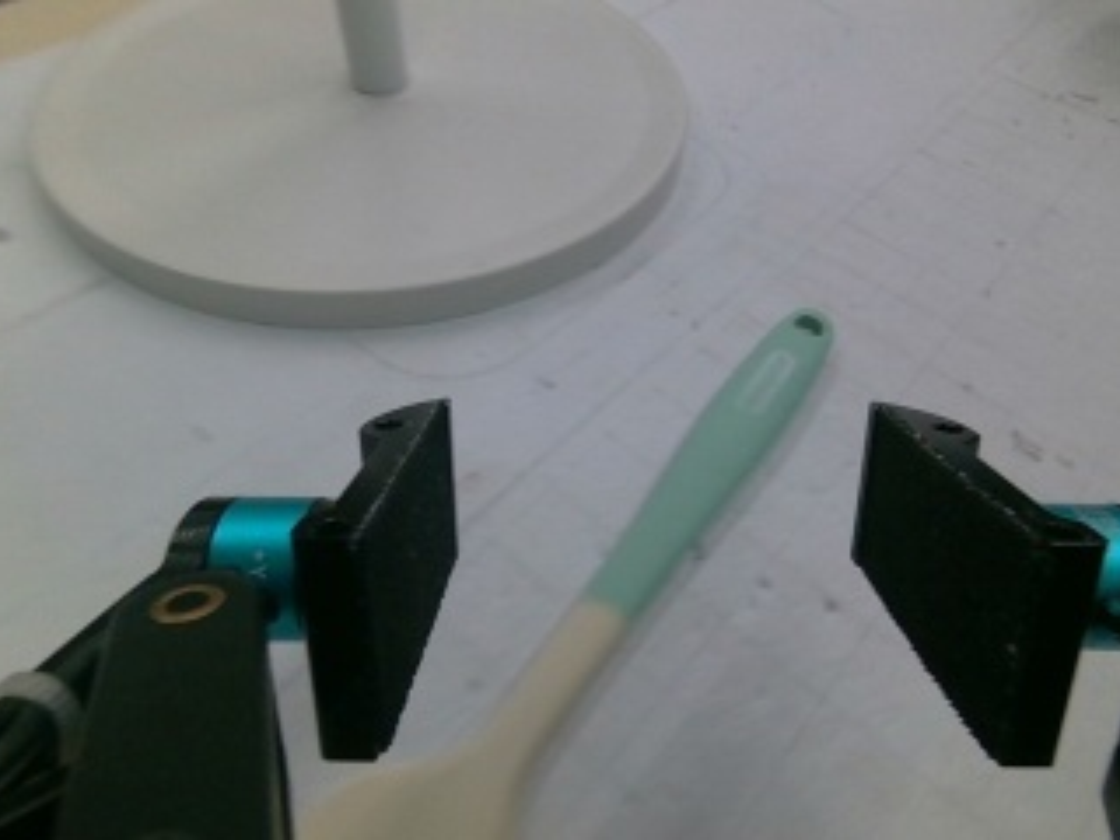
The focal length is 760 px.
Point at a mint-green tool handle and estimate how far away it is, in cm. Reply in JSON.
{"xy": [740, 425], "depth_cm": 18.6}
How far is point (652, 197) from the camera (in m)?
0.232
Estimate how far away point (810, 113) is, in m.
0.283
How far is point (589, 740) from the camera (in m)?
0.139
